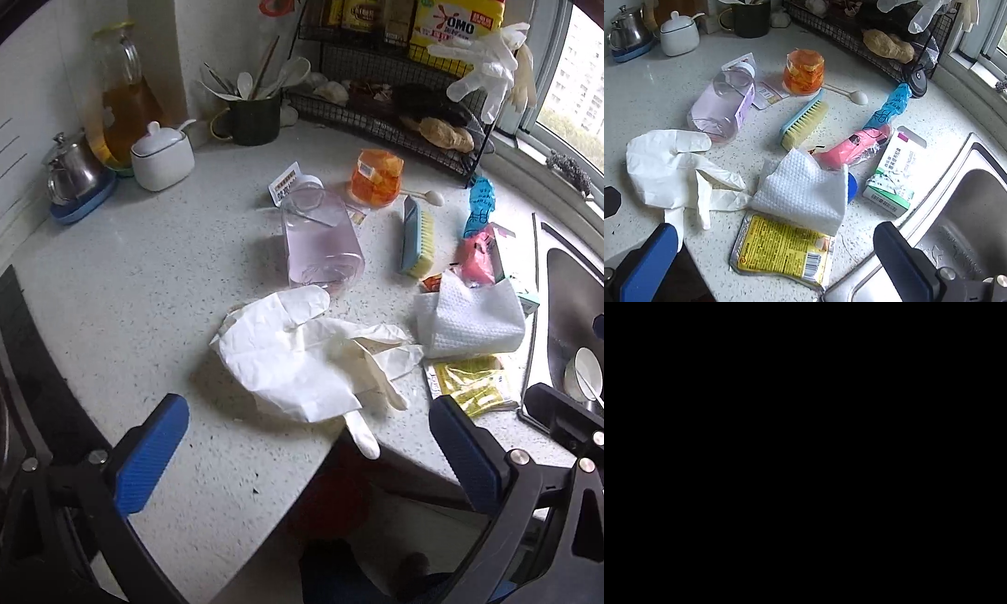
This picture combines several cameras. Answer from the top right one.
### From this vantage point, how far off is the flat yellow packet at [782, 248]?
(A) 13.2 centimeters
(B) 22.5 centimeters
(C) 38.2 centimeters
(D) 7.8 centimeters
B

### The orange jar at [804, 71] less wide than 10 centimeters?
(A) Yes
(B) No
A

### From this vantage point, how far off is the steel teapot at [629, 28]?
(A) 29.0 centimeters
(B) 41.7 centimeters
B

